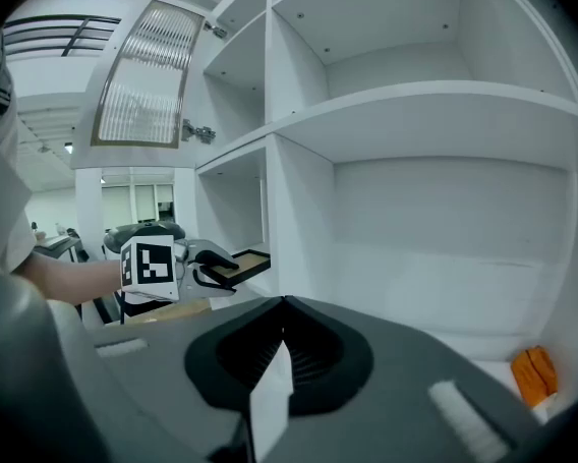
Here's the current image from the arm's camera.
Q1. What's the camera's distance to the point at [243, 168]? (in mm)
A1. Its depth is about 336 millimeters.

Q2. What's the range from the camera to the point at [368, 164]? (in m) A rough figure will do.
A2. Maybe 0.33 meters.

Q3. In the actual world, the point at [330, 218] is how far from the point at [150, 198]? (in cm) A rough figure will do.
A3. 657 centimeters or so.

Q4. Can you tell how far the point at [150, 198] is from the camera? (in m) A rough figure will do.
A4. Looks like 4.36 meters.

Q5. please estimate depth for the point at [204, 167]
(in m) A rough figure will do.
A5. The point at [204, 167] sits about 0.32 meters away.

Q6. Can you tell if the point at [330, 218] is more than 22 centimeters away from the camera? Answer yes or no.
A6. yes

